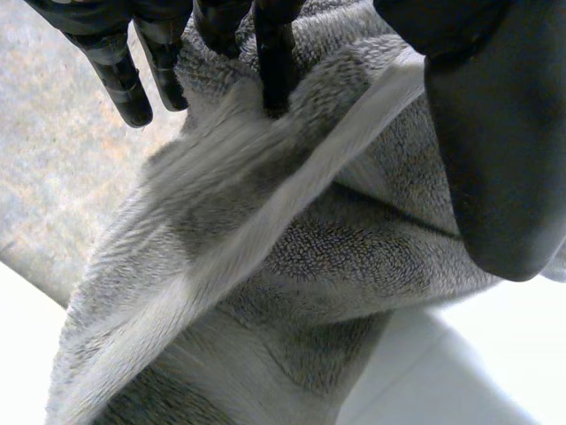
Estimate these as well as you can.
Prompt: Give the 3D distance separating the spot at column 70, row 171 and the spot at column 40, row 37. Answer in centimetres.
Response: Roughly 20 centimetres.

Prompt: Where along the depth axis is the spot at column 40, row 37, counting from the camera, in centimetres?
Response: Approximately 51 centimetres.

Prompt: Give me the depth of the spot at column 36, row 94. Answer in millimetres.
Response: It's roughly 527 millimetres from the lens.

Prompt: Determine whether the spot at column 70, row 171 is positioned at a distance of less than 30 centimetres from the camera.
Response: Nope.

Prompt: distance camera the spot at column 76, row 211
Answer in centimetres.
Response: Roughly 59 centimetres from the viewpoint.

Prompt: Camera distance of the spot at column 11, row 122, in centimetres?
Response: Estimated at 53 centimetres.

